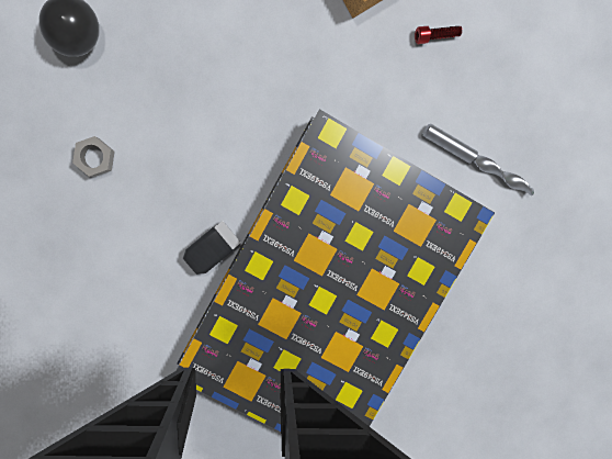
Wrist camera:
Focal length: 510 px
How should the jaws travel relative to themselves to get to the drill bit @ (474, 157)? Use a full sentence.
I'd say 0.169 metres to the right, 0.044 metres up and 0.254 metres forward.
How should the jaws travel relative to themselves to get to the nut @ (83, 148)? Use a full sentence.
I'd say 0.127 metres to the left, 0.053 metres up and 0.231 metres forward.
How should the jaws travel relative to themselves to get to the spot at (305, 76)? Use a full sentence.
I'd say 0.037 metres to the right, 0.104 metres up and 0.266 metres forward.
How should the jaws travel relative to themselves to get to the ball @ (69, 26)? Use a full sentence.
I'd say 0.124 metres to the left, 0.134 metres up and 0.219 metres forward.
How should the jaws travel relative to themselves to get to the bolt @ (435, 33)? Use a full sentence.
I'd say 0.135 metres to the right, 0.134 metres up and 0.270 metres forward.
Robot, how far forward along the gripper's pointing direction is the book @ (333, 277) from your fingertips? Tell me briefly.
0.205 metres forward.
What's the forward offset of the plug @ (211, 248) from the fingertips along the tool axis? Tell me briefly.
Close to 0.216 metres.
